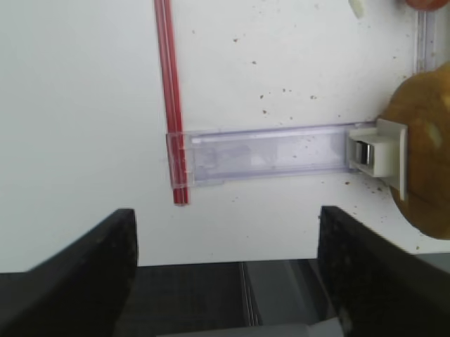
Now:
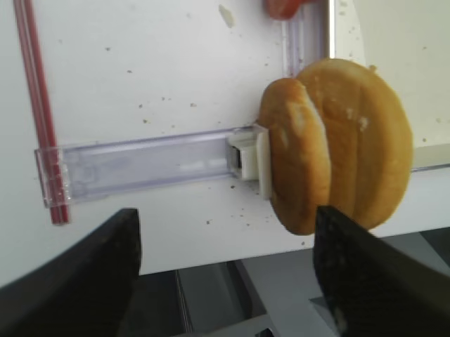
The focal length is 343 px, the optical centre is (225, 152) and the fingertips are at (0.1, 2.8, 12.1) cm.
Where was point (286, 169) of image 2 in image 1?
[434, 168]
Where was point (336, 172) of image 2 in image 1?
out of view
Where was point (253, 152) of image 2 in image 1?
[392, 148]
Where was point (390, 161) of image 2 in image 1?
out of view
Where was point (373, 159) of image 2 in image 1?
out of view
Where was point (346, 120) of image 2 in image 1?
out of view
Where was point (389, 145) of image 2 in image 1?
out of view
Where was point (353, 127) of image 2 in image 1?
out of view
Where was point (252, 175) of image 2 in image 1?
[388, 172]
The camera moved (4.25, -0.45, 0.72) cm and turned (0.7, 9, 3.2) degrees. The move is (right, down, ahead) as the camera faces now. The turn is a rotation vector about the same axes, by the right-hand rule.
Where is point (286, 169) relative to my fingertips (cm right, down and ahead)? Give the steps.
In image 1: (434, 168)
Lens distortion: small
With the camera's turn undone = (434, 168) rotated by (-0.7, -9, -3.2) degrees = (367, 161)
Parallax in x = 367 − 286 = 81 px
Pixels from centre = 367 − 225 = 142 px
Depth = (focal length × move right − pixels from centre × move ahead) / parallax = (343 × 4.25 − 142 × 0.72) / 81 = (1457.75 − 102.24) / 81 = 1355.51 / 81 = 16.7 cm
Right of the camera = (x − centre x) × depth / focal length = (286 − 225) × 16.7 / 343 = 3.0 cm
Down from the camera = (y − centre y) × depth / focal length = (169 − 152) × 16.7 / 343 = 0.8 cm
Offset = (right, down, depth) − fingertips = (3.0, 0.8, 16.7) − (0.1, 2.8, 12.1) = (2.9, -2.0, 4.6) cm
If I closed now, would that point be between the fingertips? no
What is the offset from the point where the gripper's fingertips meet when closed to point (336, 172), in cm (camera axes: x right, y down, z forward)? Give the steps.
In image 1: out of view, so can't triangulate
Estimated depth ≈ 18.0 cm
Right of the camera = (x − centre x) × depth / focal length = (336 − 225) × 18.0 / 343 = 5.8 cm
Down from the camera = (y − centre y) × depth / focal length = (172 − 152) × 18.0 / 343 = 1.0 cm
Offset = (right, down, depth) − fingertips = (5.8, 1.0, 18.0) − (0.1, 2.8, 12.1) = (5.7, -1.8, 5.9) cm
If I closed now, would that point be between the fingertips? no
